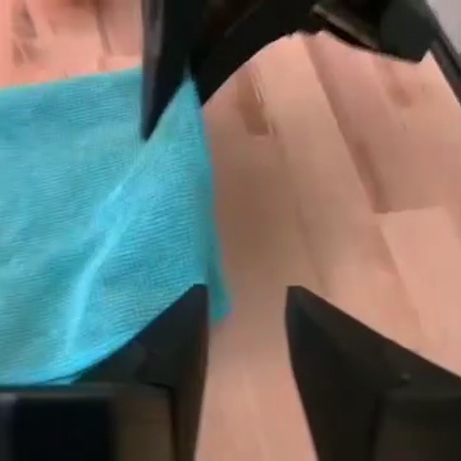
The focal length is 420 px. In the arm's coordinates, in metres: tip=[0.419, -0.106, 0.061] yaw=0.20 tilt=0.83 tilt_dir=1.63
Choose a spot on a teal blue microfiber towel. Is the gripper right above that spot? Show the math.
Teal blue microfiber towel: pixel (10, 234)
Where the gripper would land: (217, 357)
Offset right in the image ≈ -0.090 m
Offset up in the image ≈ 0.048 m
Image right, in the arm's axes = (cos(yaw), sin(yaw)) = (cos(0.20), sin(0.20)) = (0.980, 0.199)
Image up, in the arm's axes = (-sin(yaw), cos(yaw)) = (-0.199, 0.980)
Move = offset right * image right + offset up * image up = -0.090 * (0.980, 0.199) + 0.048 * (-0.199, 0.980) = (-0.098, 0.029) m
New position = tip + move = (0.419, -0.106) + (-0.098, 0.029) = (0.321, -0.077) m
Length of the move = sqrt((-0.098)^2 + 0.029^2) = 0.102 m
Lined up (within 0.02 m)? 0.102 >= 0.02, so no
